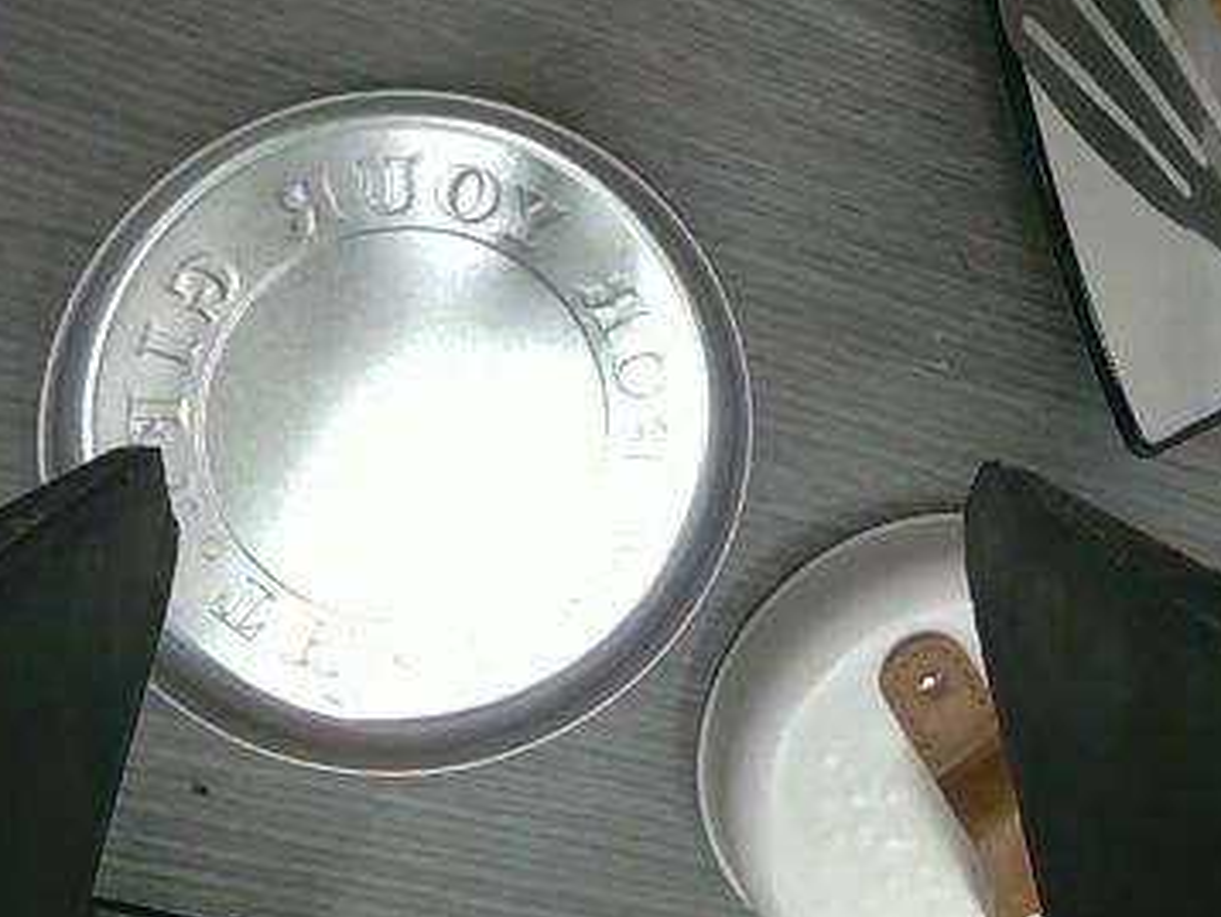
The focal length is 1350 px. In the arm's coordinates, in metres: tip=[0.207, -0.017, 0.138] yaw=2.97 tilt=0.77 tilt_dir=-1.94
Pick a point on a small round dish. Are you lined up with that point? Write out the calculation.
Small round dish: at (422, 350)
Spot straight below the gripper: (457, 332)
Offset right in the picture ≈ -0.006 m
Offset up in the picture ≈ -0.004 m
Picture right, in the arm's axes = (cos(yaw), sin(yaw)) = (cos(2.97), sin(2.97)) = (-0.985, 0.171)
Picture up, in the arm's axes = (-sin(yaw), cos(yaw)) = (-0.171, -0.985)
Move = offset right · picture right + offset up · picture up = -0.006 · (-0.985, 0.171) + (-0.004) · (-0.171, -0.985) = (0.007, 0.003) m
Target = tip + move = (0.207, -0.017) + (0.007, 0.003) = (0.214, -0.014) m
Length of the move = √(0.007² + 0.003²) = 0.008 m
Lined up (within 0.02 m)? 0.008 < 0.02, so yes
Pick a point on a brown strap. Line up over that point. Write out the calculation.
Brown strap: at (938, 699)
Spot straight below the gripper: (457, 332)
Offset right in the picture ≈ 0.096 m
Offset up in the picture ≈ -0.075 m
Picture right, in the arm's axes = (cos(yaw), sin(yaw)) = (cos(2.97), sin(2.97)) = (-0.985, 0.171)
Picture up, in the arm's axes = (-sin(yaw), cos(yaw)) = (-0.171, -0.985)
Move = offset right · picture right + offset up · picture up = 0.096 · (-0.985, 0.171) + (-0.075) · (-0.171, -0.985) = (-0.082, 0.090) m
Target = tip + move = (0.207, -0.017) + (-0.082, 0.090) = (0.125, 0.073) m
Length of the move = √((-0.082)² + 0.090²) = 0.122 m
Already lined up (within 0.02 m)? 0.122 ≥ 0.02, so no
